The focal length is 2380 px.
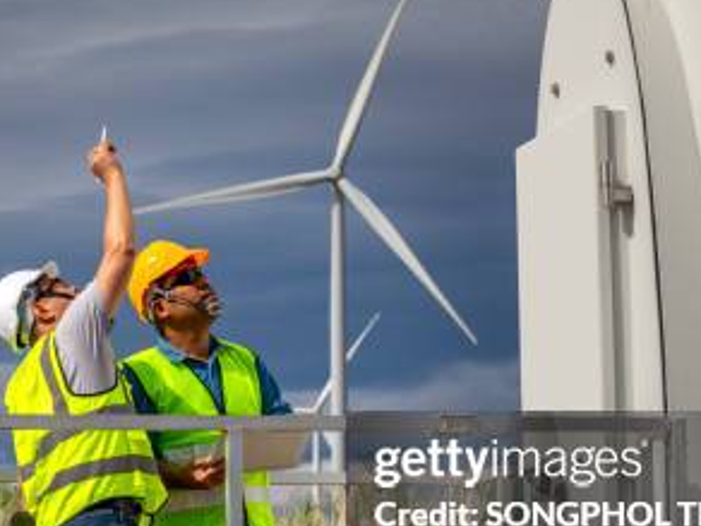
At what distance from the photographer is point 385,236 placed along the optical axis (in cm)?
1762

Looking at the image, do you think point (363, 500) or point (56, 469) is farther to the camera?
point (363, 500)

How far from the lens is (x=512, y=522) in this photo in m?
9.05

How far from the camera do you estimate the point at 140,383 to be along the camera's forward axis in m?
8.81

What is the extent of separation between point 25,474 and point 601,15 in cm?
265

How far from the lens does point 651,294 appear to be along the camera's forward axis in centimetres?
821

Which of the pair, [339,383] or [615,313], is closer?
[615,313]

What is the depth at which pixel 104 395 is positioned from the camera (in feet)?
26.0

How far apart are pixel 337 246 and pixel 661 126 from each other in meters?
10.8

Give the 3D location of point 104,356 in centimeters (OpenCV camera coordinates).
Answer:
(-82, 31, 794)

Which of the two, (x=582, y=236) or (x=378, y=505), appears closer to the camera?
(x=582, y=236)

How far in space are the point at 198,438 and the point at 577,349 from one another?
1421mm

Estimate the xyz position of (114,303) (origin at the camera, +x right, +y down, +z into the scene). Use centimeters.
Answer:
(-79, 14, 792)

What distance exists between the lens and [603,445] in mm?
8152

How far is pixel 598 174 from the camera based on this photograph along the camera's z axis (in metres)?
8.50

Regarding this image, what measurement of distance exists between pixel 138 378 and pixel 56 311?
514 mm

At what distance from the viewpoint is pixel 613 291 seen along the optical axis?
8505mm

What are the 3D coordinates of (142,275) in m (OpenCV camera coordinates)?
(-0.77, 0.04, 8.80)

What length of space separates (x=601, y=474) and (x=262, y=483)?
5.23ft

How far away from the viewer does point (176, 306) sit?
29.0 ft

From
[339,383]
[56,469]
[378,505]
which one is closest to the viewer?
[56,469]

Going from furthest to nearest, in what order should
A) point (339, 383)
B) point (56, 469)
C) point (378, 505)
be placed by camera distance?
1. point (339, 383)
2. point (378, 505)
3. point (56, 469)

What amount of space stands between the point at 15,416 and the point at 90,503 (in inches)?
35.9
